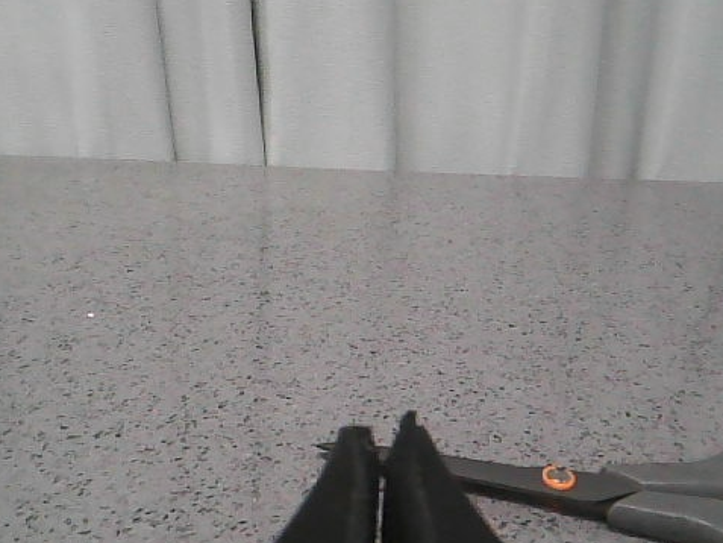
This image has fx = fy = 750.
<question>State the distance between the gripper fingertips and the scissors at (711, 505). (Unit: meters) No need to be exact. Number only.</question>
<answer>0.16</answer>
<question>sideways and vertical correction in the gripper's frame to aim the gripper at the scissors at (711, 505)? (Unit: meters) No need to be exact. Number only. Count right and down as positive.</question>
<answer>(0.10, 0.08)</answer>
